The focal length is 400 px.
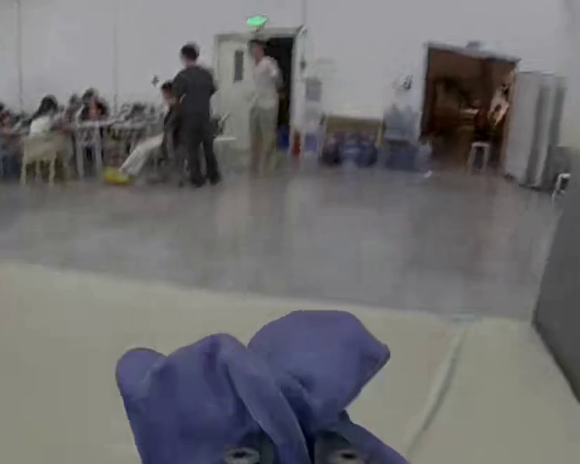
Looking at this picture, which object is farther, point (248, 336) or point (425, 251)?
point (425, 251)

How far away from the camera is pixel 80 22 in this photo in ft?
21.31

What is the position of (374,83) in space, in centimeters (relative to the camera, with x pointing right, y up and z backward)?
(138.0, 247.0, -629.7)

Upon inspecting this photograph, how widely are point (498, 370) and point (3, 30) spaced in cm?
1008.2

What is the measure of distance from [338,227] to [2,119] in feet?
21.31

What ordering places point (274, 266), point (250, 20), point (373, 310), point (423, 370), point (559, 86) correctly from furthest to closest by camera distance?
1. point (250, 20)
2. point (559, 86)
3. point (274, 266)
4. point (373, 310)
5. point (423, 370)

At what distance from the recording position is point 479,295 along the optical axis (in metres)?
2.36

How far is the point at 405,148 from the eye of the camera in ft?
19.11

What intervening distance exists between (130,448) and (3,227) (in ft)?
12.02

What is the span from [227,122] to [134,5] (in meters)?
2.91

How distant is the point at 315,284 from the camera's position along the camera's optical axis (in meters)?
2.44

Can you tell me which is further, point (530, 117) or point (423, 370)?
point (530, 117)

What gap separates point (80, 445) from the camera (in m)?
0.63

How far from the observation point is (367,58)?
6.19 metres

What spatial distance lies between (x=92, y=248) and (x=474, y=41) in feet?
20.89

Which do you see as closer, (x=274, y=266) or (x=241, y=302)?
(x=241, y=302)

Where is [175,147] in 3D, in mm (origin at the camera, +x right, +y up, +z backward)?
(-1335, 996, -4532)

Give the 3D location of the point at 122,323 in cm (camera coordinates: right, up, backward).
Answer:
(-46.8, -25.0, -104.2)

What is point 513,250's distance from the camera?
317.3 centimetres

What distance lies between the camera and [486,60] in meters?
6.05

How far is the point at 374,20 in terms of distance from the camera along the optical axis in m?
5.97

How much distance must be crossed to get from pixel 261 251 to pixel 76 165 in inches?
148.61

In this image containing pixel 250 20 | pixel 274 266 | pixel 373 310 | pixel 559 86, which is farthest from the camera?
pixel 250 20
